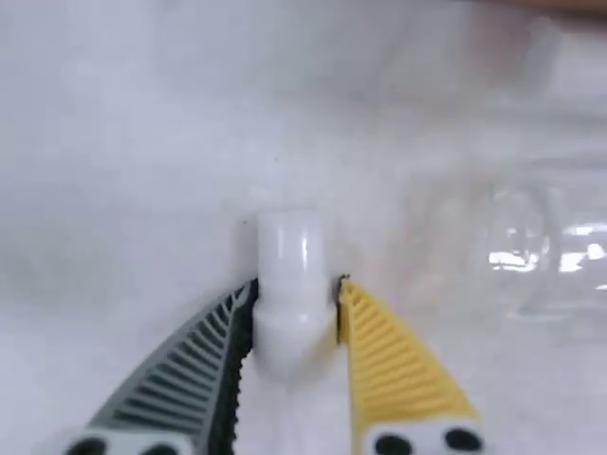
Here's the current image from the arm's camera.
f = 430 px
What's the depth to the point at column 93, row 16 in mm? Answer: The point at column 93, row 16 sits about 122 mm away.
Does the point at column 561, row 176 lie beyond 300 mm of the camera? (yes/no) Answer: no
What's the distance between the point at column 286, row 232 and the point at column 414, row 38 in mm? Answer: Around 66 mm, point to point.
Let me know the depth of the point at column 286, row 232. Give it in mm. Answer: It's 115 mm away.
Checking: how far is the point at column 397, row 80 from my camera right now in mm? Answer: About 125 mm.
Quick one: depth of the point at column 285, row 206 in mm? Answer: About 136 mm.
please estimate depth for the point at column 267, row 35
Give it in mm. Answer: Close to 122 mm.
